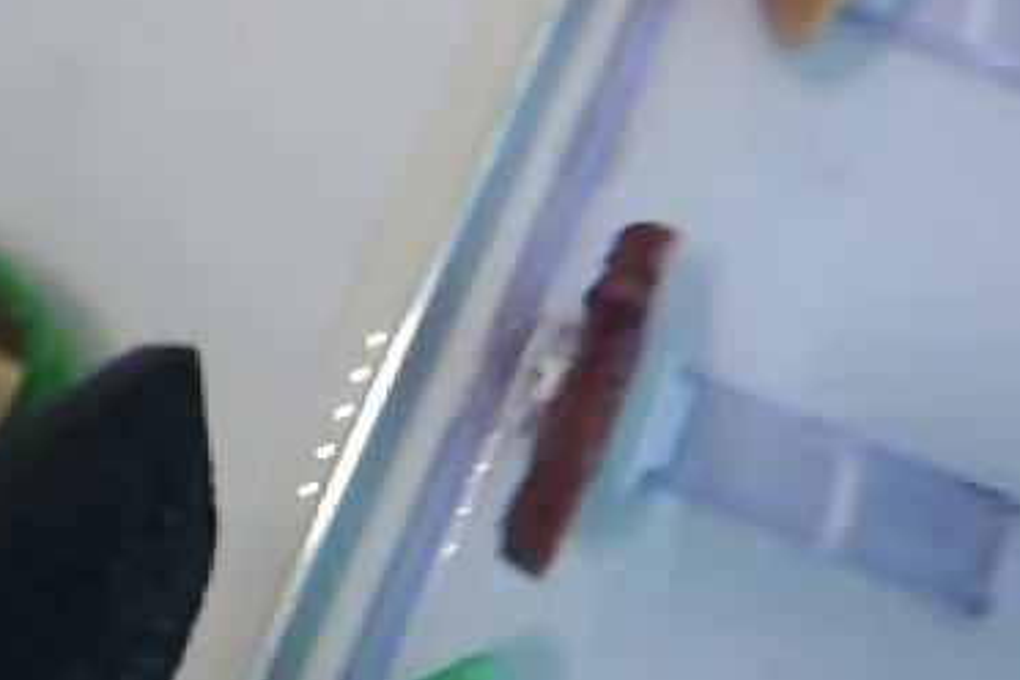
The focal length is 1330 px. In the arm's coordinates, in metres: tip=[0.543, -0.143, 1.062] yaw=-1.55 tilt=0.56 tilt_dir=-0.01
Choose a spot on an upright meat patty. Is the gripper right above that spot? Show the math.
Upright meat patty: pixel (593, 387)
Where the gripper would land: (604, 408)
Offset right in the image ≈ -0.003 m
Offset up in the image ≈ 0.004 m
Image right, in the arm's axes = (cos(yaw), sin(yaw)) = (cos(-1.55), sin(-1.55)) = (0.021, -1.000)
Image up, in the arm's axes = (-sin(yaw), cos(yaw)) = (1.000, 0.021)
Move = offset right × image right + offset up × image up = -0.003 × (0.021, -1.000) + 0.004 × (1.000, 0.021) = (0.004, 0.003) m
Goal = tip + move = (0.543, -0.143) + (0.004, 0.003) = (0.547, -0.140) m
Length of the move = √(0.004² + 0.003²) = 0.005 m
Lined up (within 0.02 m)? 0.005 < 0.02, so yes
